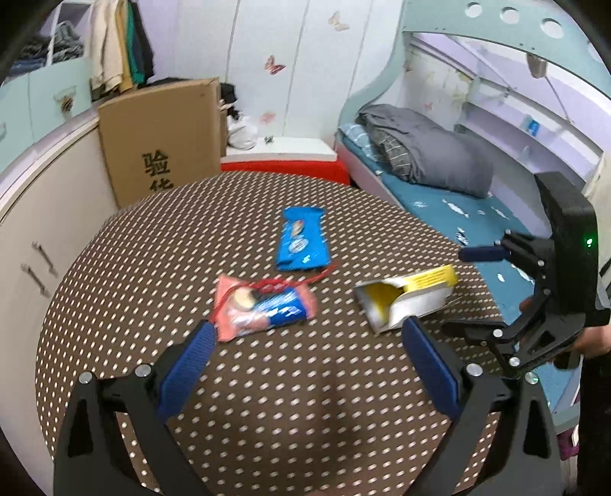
Is point (241, 184) further away from the camera than point (407, 247)?

yes

I'd like the distance from the camera to point (214, 70). (Unit: m)

It's 0.976 m away.

Camera-to-point (395, 134) range (m)?

1.092 m, roughly.

From where this photo was taken, how far away is point (327, 441) (m)?

It's about 0.131 m away.

